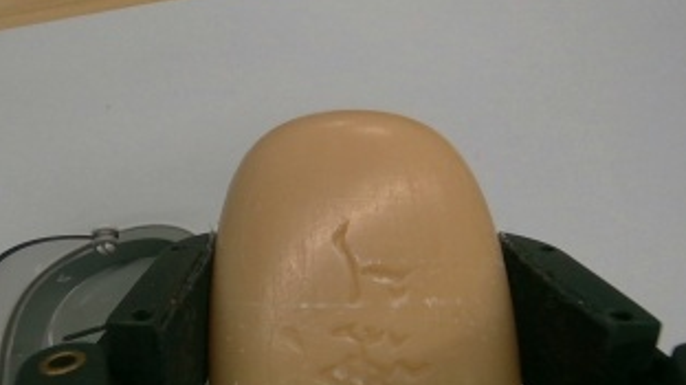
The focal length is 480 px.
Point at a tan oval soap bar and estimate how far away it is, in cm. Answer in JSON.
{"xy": [366, 364], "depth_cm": 7.5}
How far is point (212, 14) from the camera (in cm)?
32.1
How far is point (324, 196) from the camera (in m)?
0.085
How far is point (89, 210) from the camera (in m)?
0.236
